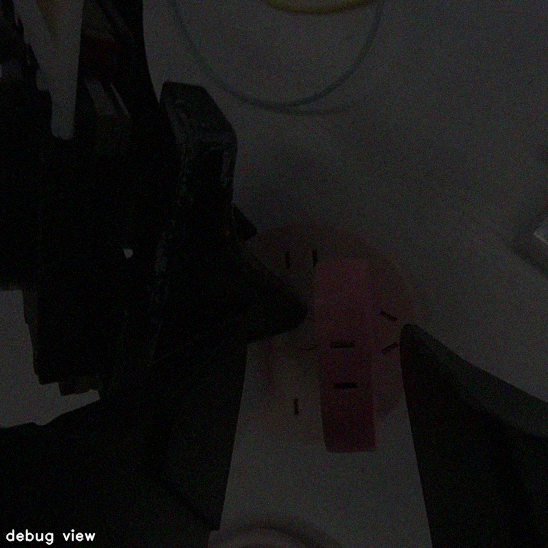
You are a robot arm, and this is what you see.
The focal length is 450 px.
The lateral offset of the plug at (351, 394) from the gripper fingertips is 0.009 m to the right.
